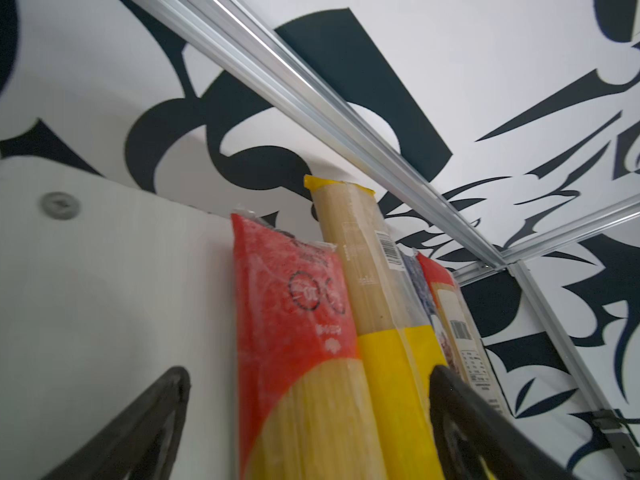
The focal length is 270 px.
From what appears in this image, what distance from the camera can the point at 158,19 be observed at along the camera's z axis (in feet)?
0.484

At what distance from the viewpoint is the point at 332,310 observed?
14.6cm

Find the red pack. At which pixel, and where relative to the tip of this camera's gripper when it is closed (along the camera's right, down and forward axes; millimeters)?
(286, 312), offset (-10, -16, 30)

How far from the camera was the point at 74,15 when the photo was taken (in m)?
0.148

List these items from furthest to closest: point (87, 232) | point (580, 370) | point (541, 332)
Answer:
point (541, 332), point (580, 370), point (87, 232)

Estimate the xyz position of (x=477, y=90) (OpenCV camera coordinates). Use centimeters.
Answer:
(15.9, -14.3, 27.8)

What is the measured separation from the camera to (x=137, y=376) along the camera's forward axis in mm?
95

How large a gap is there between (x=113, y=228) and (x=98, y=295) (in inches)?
1.10

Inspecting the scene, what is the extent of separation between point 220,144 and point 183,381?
215 millimetres

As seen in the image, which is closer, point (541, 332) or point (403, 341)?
point (403, 341)

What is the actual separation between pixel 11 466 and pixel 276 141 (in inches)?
9.93

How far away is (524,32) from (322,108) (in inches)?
7.31

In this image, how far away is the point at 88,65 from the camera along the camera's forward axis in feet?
0.561

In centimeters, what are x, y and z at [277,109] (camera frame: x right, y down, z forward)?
(-3.6, -10.3, 21.9)

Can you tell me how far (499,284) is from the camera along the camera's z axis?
715mm

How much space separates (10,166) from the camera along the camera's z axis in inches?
3.49

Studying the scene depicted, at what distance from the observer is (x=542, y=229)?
63.1 centimetres

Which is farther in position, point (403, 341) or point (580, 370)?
point (580, 370)
